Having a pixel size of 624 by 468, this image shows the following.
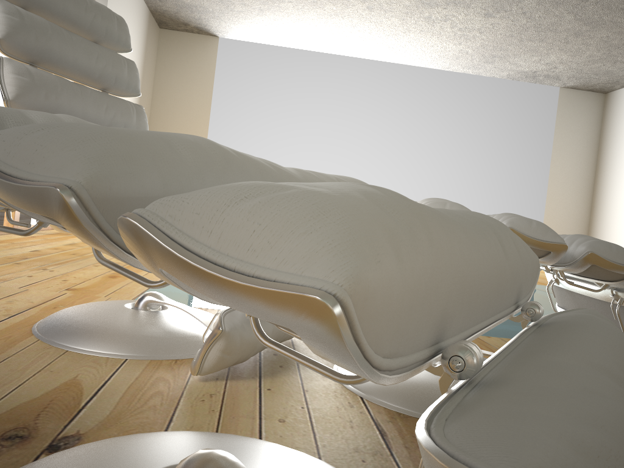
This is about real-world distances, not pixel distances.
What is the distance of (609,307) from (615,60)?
5.82 meters

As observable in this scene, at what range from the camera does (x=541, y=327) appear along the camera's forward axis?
529 millimetres

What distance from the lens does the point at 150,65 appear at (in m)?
6.48

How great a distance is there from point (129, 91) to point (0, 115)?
1.46m

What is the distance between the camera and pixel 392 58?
6854 millimetres

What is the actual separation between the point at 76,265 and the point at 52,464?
2.08 m

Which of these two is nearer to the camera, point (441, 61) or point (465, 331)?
point (465, 331)

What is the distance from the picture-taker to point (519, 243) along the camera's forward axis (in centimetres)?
57

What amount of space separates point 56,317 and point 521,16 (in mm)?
5041

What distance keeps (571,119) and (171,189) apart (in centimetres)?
793

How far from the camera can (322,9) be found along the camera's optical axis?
5502 mm

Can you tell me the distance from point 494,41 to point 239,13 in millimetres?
2777

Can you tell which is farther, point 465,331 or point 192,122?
point 192,122

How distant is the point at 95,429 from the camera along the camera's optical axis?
2.76 feet

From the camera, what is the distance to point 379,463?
2.76 ft

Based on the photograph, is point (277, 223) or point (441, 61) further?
point (441, 61)

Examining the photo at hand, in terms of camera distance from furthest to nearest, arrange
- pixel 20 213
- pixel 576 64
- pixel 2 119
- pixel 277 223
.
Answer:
pixel 576 64
pixel 20 213
pixel 2 119
pixel 277 223

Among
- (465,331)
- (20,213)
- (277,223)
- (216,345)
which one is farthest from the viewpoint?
(20,213)

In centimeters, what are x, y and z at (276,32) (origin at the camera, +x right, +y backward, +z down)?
(-41, -639, -219)

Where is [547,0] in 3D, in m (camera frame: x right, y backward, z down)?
(2.05, -4.70, -1.89)

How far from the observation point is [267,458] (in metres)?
0.69

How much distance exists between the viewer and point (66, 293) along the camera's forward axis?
6.12 ft

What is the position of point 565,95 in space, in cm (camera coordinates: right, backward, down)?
(341, -727, -165)
